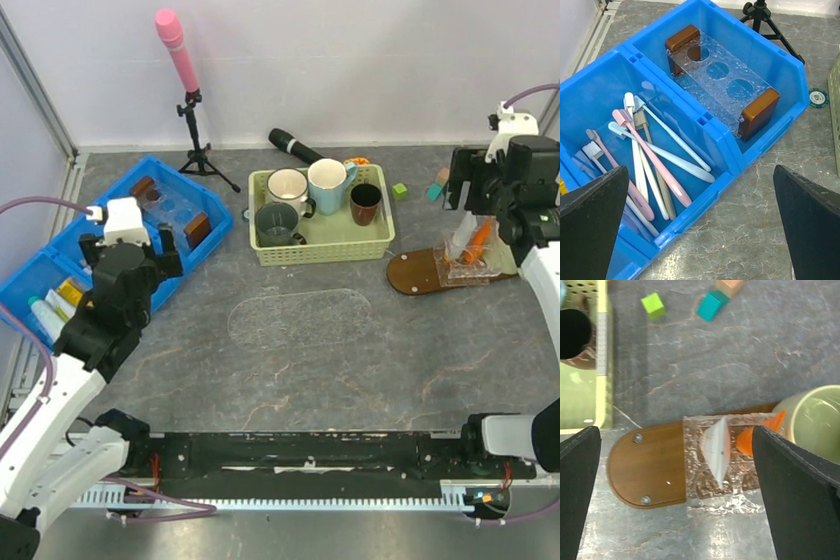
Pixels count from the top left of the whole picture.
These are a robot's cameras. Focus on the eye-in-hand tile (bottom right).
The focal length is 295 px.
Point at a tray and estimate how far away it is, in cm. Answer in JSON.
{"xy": [650, 468], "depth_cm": 37.2}
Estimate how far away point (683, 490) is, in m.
0.365
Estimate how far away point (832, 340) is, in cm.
41.4
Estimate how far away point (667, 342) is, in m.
0.429
